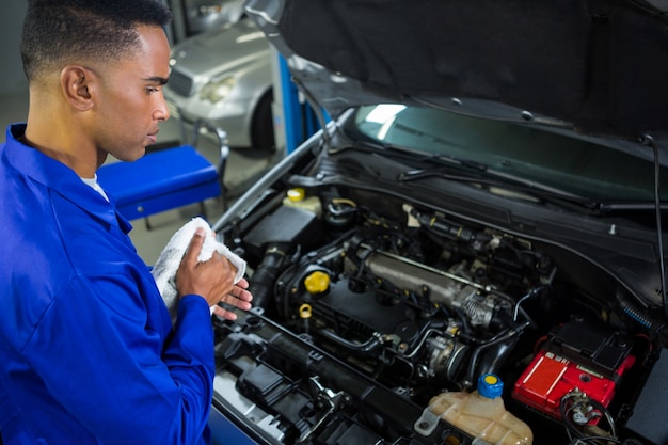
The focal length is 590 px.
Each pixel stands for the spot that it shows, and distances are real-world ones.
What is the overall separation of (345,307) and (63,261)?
4.08 feet

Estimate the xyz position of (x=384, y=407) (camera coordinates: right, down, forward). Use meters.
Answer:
(0.15, 0.54, 1.74)

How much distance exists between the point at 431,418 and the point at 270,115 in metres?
3.94

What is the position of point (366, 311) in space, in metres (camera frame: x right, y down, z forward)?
(0.12, 0.32, 2.16)

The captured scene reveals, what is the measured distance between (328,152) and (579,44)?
4.48 feet

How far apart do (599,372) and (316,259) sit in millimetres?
1119

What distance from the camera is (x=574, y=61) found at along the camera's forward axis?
5.66ft

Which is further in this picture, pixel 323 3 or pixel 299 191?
pixel 299 191

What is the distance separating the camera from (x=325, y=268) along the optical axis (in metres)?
2.36

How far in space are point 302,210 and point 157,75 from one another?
146cm

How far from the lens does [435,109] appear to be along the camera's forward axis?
8.14 feet

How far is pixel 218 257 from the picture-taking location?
1.55m

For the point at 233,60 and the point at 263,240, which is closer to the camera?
the point at 263,240

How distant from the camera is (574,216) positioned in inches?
82.6

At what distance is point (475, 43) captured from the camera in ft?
6.20

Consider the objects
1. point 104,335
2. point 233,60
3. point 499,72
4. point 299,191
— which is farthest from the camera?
point 233,60

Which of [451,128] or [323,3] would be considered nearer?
[323,3]

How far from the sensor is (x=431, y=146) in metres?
2.54

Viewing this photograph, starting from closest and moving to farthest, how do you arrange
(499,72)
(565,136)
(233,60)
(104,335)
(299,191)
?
(104,335), (499,72), (565,136), (299,191), (233,60)

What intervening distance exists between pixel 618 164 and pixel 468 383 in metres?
0.98

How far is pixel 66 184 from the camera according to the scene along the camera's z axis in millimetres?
1168

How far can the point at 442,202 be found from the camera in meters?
2.33

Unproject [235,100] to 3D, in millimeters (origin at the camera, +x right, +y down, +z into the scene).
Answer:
(-838, -1033, 5039)
